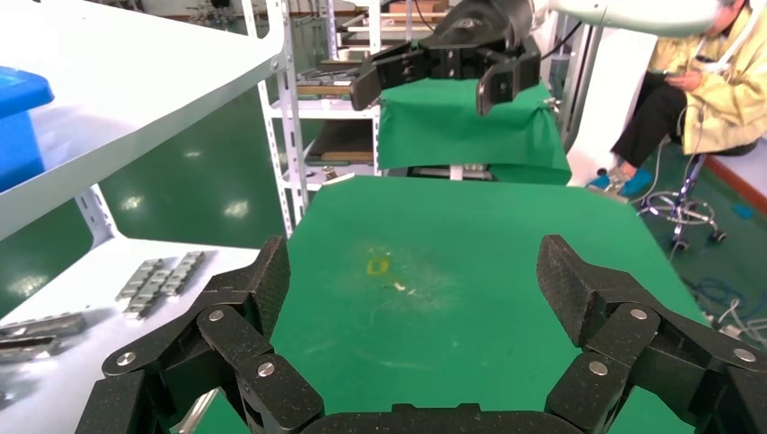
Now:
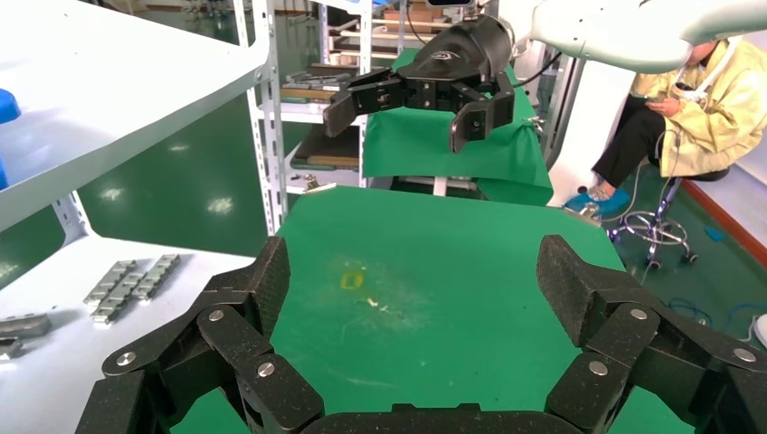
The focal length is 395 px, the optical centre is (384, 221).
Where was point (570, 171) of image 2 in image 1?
[588, 155]
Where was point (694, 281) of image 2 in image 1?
[724, 260]
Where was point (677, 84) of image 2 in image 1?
[698, 57]
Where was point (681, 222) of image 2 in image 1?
[707, 201]
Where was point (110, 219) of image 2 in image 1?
[134, 222]
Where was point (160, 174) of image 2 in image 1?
[178, 180]
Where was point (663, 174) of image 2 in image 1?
[686, 151]
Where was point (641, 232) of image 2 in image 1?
[665, 213]
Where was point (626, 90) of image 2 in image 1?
[643, 67]
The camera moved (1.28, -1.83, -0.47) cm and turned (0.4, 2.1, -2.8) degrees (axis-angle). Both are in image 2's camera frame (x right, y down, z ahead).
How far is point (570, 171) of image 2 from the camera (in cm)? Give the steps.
In image 1: (588, 155)
Lens distortion: small
With the camera's turn undone = (588, 155) rotated by (-0.4, -2.1, 2.8) degrees = (573, 168)
Shift in x = 573 − 570 = 3 px, too small to triangulate
Depth ≈ 192.1 cm
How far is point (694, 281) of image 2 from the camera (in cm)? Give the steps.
In image 1: (724, 260)
Lens distortion: small
With the camera's turn undone = (724, 260) rotated by (-0.4, -2.1, 2.8) degrees = (698, 277)
Shift in x = 698 − 694 = 4 px, too small to triangulate
Depth ≈ 200.1 cm
